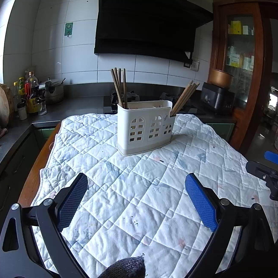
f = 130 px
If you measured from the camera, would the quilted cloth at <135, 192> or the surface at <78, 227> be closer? surface at <78, 227>
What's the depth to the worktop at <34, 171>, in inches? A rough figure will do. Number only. 12
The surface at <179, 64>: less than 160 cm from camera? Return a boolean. True
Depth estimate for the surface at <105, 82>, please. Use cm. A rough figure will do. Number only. 106
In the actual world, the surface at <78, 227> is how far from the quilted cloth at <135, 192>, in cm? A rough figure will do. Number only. 15
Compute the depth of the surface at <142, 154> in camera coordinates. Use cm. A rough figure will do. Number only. 41
